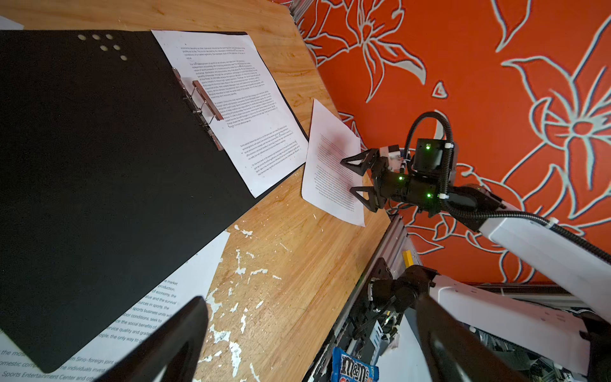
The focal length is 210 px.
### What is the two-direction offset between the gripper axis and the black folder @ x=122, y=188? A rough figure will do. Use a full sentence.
Move the gripper 227 mm to the left and 34 mm down.

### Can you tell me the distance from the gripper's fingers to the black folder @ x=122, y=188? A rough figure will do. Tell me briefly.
About 286 mm.

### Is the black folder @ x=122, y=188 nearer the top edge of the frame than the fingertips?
Yes.

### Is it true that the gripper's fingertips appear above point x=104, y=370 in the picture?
Yes.

